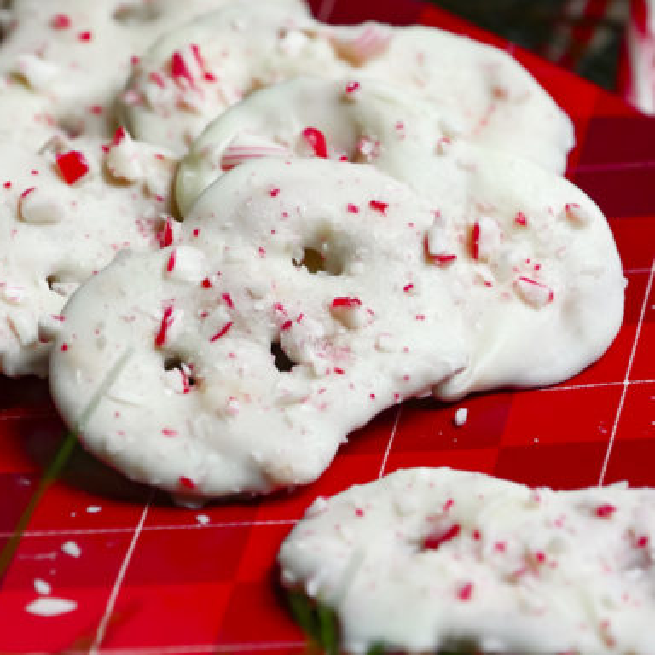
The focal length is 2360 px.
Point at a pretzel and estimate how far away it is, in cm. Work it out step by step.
Location: (335, 53)
Edges: (140, 60), (556, 104)
Size in the image = sqrt((556 - 140)^2 + (104 - 60)^2) = 418 px
True size ≈ 7.3 cm
Depth = focal length * true size / size in the image = 2360 * 7.3 / 418 = 41.2 cm
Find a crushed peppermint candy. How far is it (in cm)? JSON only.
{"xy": [50, 606], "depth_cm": 33.8}
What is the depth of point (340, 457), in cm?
36.3
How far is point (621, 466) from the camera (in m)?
0.358
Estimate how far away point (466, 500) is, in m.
0.343
